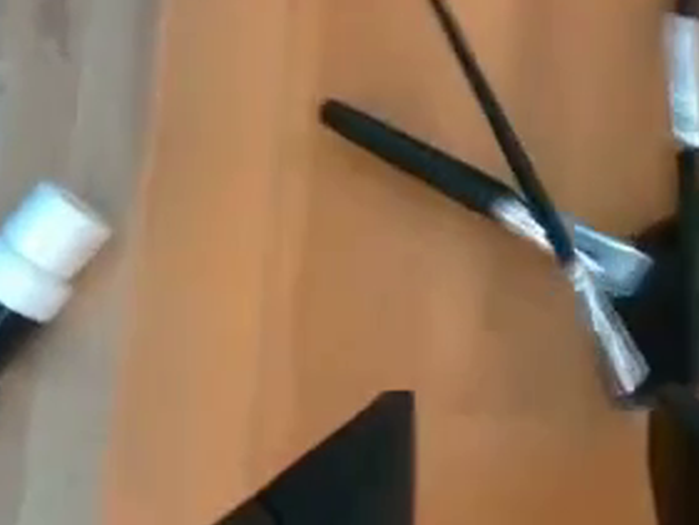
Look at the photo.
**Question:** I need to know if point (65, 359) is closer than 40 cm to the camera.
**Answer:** yes

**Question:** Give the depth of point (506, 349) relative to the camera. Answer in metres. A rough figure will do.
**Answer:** It's 0.25 m away.

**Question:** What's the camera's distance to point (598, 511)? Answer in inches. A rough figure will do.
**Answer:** About 9 in from the camera.

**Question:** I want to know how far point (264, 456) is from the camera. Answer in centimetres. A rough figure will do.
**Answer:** I'd estimate 26 cm.

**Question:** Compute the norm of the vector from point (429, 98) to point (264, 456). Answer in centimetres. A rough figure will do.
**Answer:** About 13 cm, straight-line.

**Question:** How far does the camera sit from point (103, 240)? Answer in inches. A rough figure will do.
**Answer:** 11 in from the camera.

